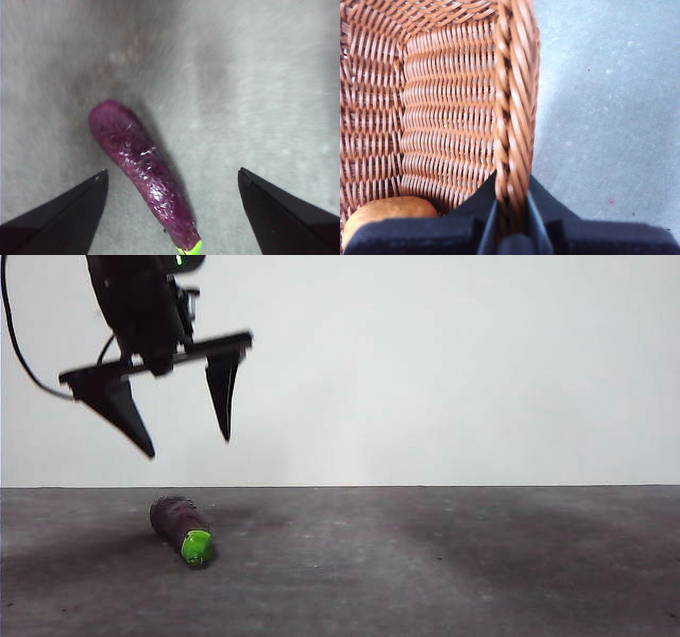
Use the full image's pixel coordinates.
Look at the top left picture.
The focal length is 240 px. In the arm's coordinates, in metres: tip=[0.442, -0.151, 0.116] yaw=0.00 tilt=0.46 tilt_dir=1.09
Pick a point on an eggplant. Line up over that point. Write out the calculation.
Eggplant: pixel (141, 167)
Where the gripper would land: (157, 165)
Error right in the image ≈ -0.012 m
Error up in the image ≈ -0.001 m
Image right, in the arm's axes = (cos(yaw), sin(yaw)) = (cos(0.00), sin(0.00)) = (1.000, 0.000)
Image up, in the arm's axes = (-sin(yaw), cos(yaw)) = (0.000, 1.000)
Move = error right · image right + error up · image up = -0.012 · (1.000, 0.000) + (-0.001) · (0.000, 1.000) = (-0.012, -0.001) m
Goal = tip + move = (0.442, -0.151) + (-0.012, -0.001) = (0.430, -0.152) m
Distance to move = √((-0.012)² + (-0.001)²) = 0.012 m
Lined up already (within 0.02 m)? 0.012 < 0.02, so yes
